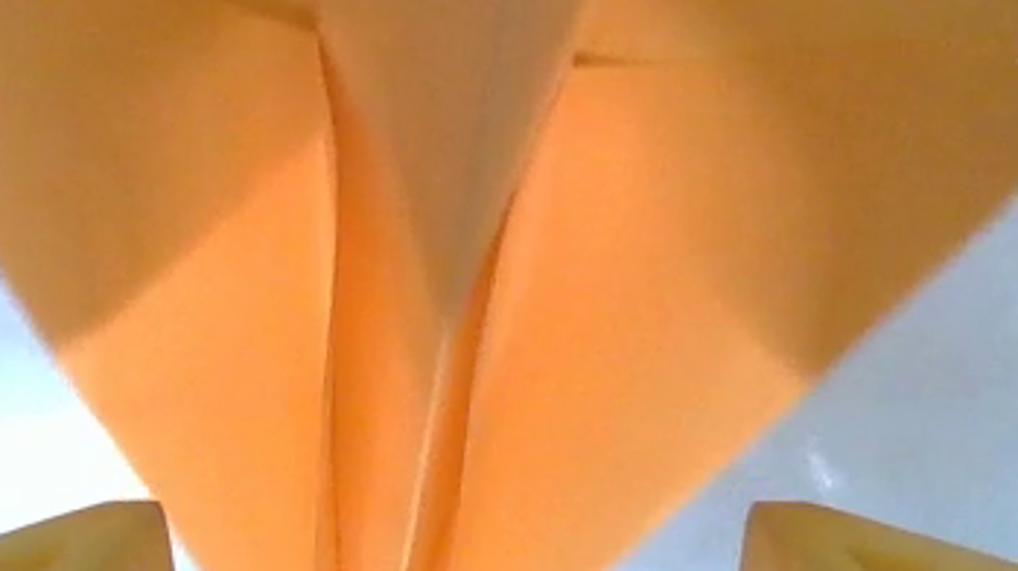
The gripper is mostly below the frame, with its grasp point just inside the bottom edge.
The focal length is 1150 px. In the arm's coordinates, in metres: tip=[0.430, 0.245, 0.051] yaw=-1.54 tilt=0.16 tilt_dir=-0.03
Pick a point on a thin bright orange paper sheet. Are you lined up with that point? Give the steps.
Thin bright orange paper sheet: pixel (255, 10)
Spot straight below the gripper: (453, 330)
Gap right in the picture ≈ -0.019 m
Gap up in the picture ≈ 0.041 m
Picture right, in the arm's axes = (cos(yaw), sin(yaw)) = (cos(-1.54), sin(-1.54)) = (0.031, -1.000)
Picture up, in the arm's axes = (-sin(yaw), cos(yaw)) = (1.000, 0.031)
Move = gap right × picture right + gap up × picture up = -0.019 × (0.031, -1.000) + 0.041 × (1.000, 0.031) = (0.040, 0.020) m
New position = tip + move = (0.430, 0.245) + (0.040, 0.020) = (0.470, 0.265) m
Distance to move = √(0.040² + 0.020²) = 0.045 m
Lined up (within 0.02 m)? 0.045 ≥ 0.02, so no
